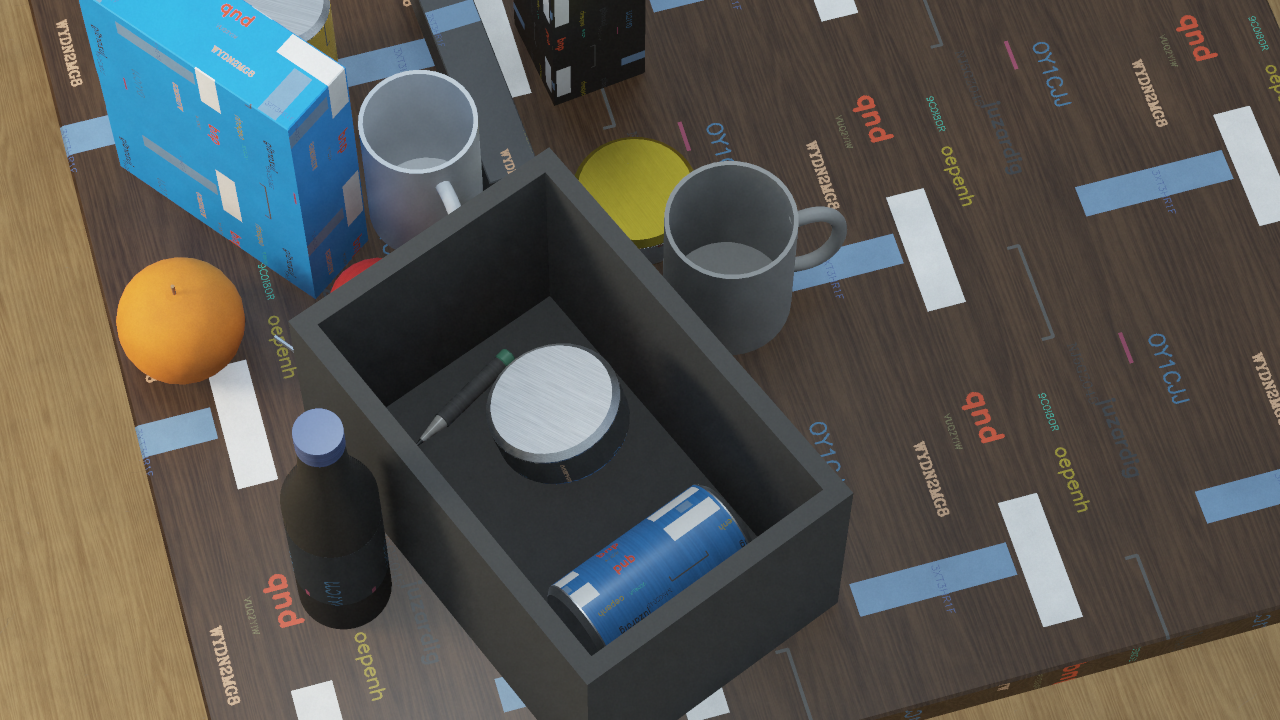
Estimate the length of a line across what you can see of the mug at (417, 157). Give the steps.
Physical span: about 7.6 cm
Edges: (363, 165), (479, 150)
Apparent span = sqrt((479 - 363)^2 + (165 - 150)^2) = 117 px
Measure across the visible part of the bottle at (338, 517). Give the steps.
Physical span: about 5.8 cm
Edges: (285, 528), (380, 509)
Apparent span = sqrt((380 - 285)^2 + (528 - 509)^2) = 97 px
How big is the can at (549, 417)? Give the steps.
Physical span: about 8.4 cm
Edges: (495, 442), (620, 385)
Apparent span = sqrt((620 - 495)^2 + (442 - 385)^2) = 137 px
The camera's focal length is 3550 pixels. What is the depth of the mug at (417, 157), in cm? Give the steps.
Depth = focal length * physical span / apparent span = 3550 * 7.6 / 117 = 230.6 cm
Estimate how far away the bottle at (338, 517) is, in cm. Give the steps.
Depth = focal length * physical span / apparent span = 3550 * 5.8 / 97 = 212.3 cm
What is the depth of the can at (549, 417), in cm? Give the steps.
Depth = focal length * physical span / apparent span = 3550 * 8.4 / 137 = 217.7 cm
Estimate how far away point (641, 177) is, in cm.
236.4
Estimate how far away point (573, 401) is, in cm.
217.1
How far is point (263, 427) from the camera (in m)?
2.32
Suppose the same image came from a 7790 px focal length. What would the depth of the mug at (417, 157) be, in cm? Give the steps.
Depth = focal length * physical span / apparent span = 7790 * 7.6 / 117 = 506.0 cm
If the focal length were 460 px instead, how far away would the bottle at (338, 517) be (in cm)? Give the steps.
Depth = focal length * physical span / apparent span = 460 * 5.8 / 97 = 27.5 cm
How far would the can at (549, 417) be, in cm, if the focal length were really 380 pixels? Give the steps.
Depth = focal length * physical span / apparent span = 380 * 8.4 / 137 = 23.3 cm
